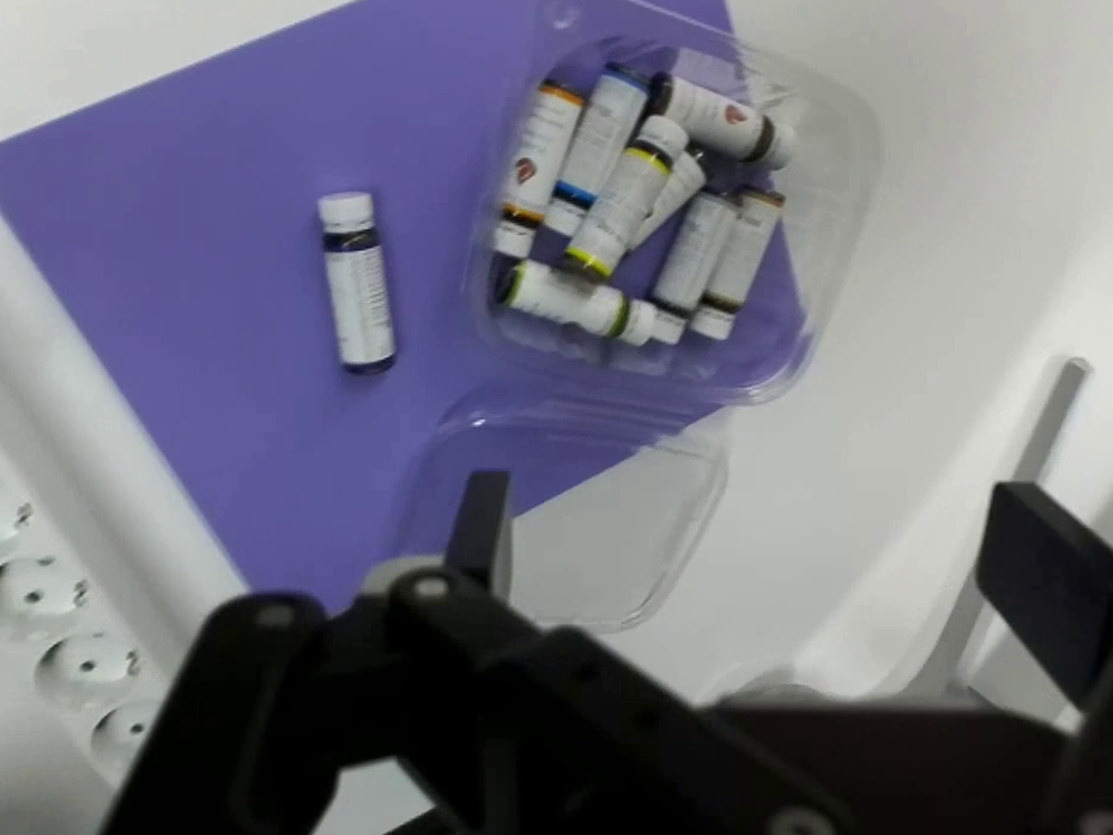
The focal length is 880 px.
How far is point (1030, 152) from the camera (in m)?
0.53
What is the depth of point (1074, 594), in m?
0.13
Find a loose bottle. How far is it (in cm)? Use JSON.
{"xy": [362, 291], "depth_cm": 38.2}
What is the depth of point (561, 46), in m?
0.40
